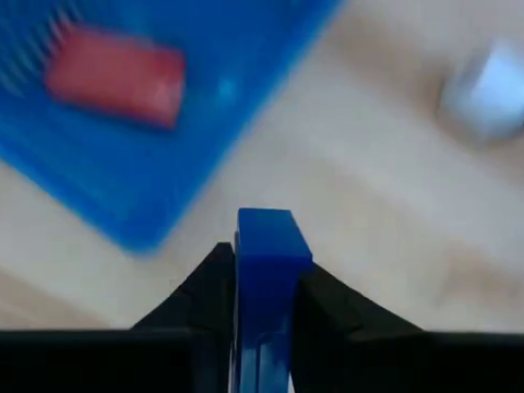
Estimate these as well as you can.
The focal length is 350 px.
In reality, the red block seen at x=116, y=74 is 1.5 inches wide.
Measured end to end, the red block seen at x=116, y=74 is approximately 2.5 inches.
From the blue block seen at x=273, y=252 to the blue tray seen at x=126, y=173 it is 4.9 inches.
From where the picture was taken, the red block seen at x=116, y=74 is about 6.7 inches away.
